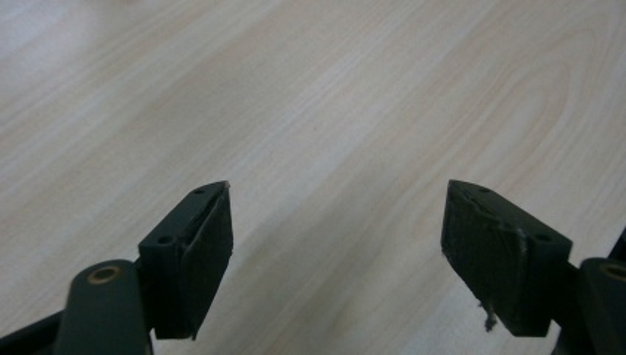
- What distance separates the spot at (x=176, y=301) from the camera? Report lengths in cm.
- I'd estimate 7 centimeters.
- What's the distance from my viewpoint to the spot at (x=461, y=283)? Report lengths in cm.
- 13 centimeters, roughly.
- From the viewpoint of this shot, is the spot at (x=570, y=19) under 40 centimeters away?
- yes
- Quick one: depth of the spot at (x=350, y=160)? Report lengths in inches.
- Looks like 6 inches.
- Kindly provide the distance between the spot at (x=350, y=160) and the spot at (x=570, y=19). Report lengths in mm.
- Somewhere around 149 millimeters.
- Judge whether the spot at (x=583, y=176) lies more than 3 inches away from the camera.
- yes
